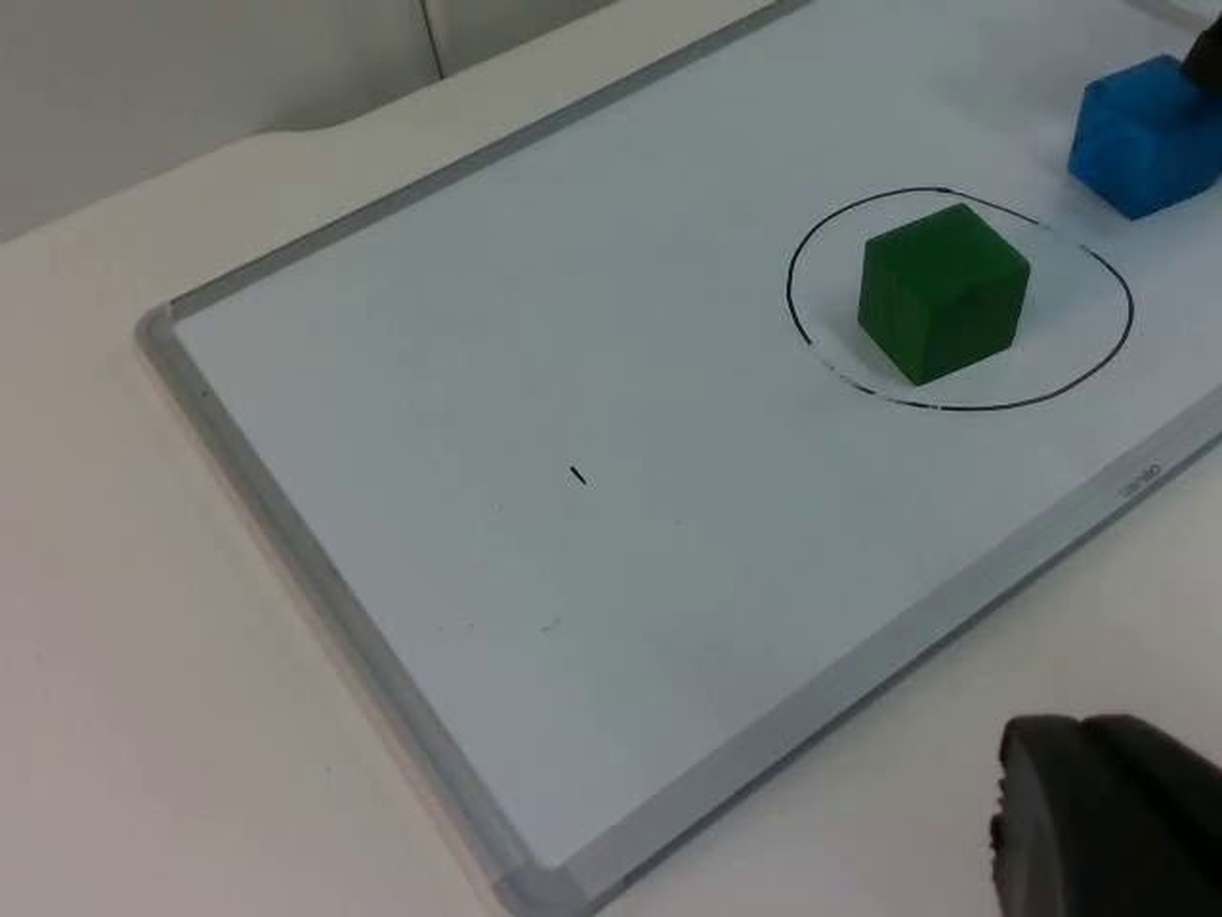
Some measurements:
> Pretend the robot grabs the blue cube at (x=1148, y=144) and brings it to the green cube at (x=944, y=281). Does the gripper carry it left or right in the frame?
left
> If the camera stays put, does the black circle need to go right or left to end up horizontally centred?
left
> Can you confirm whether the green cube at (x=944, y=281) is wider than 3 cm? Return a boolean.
true
